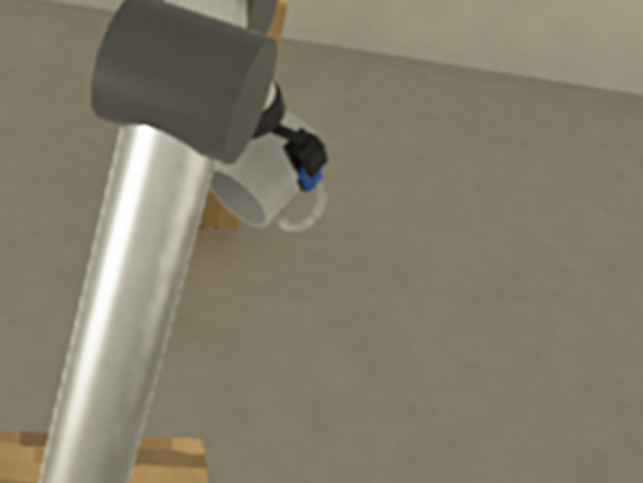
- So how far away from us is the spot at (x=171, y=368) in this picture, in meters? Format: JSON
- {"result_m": 2.69}
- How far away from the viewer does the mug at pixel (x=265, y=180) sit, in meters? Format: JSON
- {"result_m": 1.24}
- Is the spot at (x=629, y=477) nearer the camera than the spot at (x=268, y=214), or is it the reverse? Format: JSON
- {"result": "spot at (x=268, y=214)"}
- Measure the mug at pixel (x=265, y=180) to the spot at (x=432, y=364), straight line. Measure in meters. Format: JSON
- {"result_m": 1.73}
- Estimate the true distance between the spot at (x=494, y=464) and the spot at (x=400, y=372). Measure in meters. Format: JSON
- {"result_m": 0.31}
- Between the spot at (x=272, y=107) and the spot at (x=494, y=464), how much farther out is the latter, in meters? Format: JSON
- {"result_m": 1.50}
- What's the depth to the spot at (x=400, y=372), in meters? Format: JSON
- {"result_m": 2.86}
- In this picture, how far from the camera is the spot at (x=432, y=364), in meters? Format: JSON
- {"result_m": 2.91}
